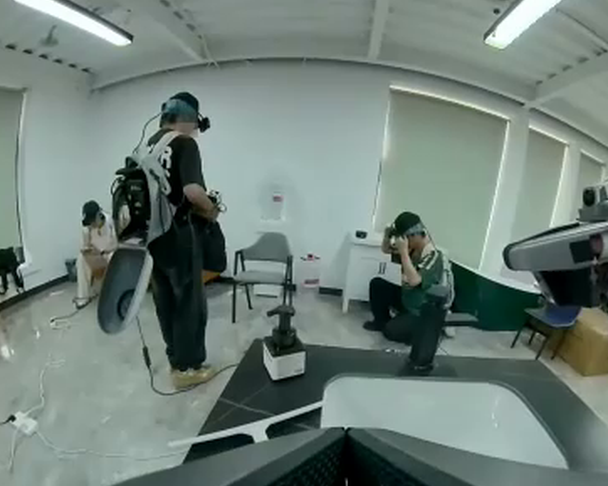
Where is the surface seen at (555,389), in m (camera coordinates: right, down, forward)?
(0.611, 0.329, 0.364)

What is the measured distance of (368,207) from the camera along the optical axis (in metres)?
3.032

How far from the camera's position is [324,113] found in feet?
9.693

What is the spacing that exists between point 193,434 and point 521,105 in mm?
4635

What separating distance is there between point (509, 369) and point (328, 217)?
2712mm

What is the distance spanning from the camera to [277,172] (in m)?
3.105

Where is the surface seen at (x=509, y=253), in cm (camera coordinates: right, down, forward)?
(18.8, 0.1, 19.0)

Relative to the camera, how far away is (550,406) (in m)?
0.317

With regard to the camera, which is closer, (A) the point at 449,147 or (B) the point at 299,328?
(B) the point at 299,328

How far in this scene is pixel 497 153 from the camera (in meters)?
2.753

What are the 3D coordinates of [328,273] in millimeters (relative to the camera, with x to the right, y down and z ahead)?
(299, 374, 3160)

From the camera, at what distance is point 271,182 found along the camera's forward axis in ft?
10.269

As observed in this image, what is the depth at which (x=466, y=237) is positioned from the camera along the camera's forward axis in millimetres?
2947

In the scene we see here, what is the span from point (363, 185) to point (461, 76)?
1.730 metres

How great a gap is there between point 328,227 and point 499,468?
308.9 cm

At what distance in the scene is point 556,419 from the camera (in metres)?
0.277

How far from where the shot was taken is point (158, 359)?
5.474ft

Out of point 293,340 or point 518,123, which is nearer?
point 293,340

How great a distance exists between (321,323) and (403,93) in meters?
2.874

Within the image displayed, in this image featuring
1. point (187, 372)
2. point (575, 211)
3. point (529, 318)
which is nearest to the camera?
point (187, 372)

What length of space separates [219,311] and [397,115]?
3.010 metres

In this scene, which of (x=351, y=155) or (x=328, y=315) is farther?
(x=351, y=155)

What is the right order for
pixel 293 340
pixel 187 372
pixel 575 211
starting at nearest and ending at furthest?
pixel 293 340, pixel 187 372, pixel 575 211
